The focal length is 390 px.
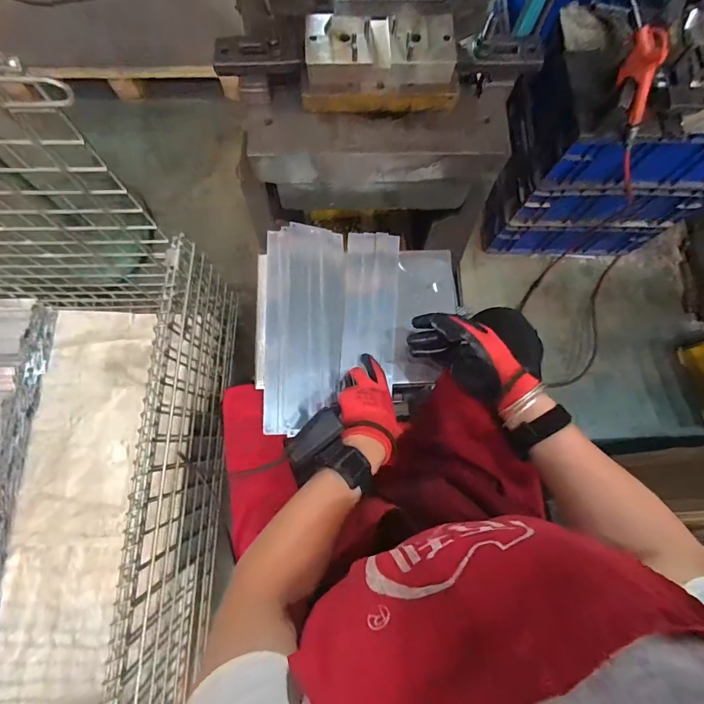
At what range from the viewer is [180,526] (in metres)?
0.725

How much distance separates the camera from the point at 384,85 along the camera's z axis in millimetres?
502

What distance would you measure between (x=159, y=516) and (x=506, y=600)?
0.622 meters

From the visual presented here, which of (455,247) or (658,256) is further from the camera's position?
(658,256)

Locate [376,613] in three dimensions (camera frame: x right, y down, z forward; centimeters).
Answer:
(1.5, 16.2, 24.4)

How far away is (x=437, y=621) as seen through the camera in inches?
9.17

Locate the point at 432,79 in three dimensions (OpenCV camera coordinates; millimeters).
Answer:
(104, -354, 501)

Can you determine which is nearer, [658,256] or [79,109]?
[79,109]

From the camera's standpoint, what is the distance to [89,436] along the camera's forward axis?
3.101 feet

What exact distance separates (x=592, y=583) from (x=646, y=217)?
1.175 metres

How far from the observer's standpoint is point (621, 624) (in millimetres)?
200

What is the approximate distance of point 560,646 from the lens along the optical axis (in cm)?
20.1

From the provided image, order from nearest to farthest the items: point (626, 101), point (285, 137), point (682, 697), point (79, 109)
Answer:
point (682, 697) → point (285, 137) → point (626, 101) → point (79, 109)

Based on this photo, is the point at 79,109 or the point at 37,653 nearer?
the point at 37,653

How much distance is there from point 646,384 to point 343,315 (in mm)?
1116

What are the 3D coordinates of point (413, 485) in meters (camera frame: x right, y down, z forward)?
(0.078, 0.170, 0.500)

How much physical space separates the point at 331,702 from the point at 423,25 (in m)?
0.656

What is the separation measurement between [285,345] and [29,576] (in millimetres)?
861

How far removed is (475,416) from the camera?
1.683 feet

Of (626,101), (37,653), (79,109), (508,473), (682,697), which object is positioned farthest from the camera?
(79,109)

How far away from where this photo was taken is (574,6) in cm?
78.0

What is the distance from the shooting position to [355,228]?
115.2cm

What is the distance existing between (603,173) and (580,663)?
3.271 feet
